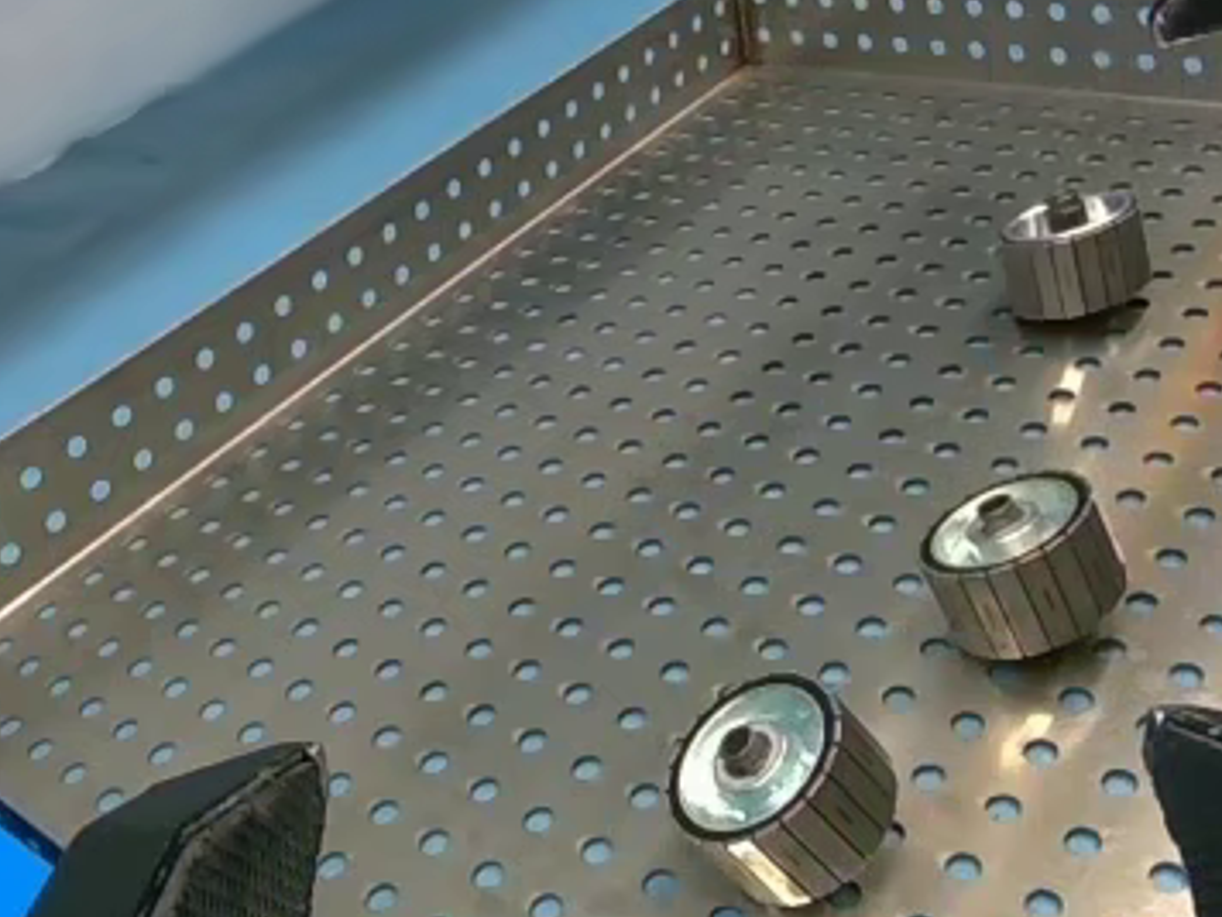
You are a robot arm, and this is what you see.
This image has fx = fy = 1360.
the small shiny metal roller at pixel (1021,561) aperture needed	35 mm
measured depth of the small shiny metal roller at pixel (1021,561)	249 mm
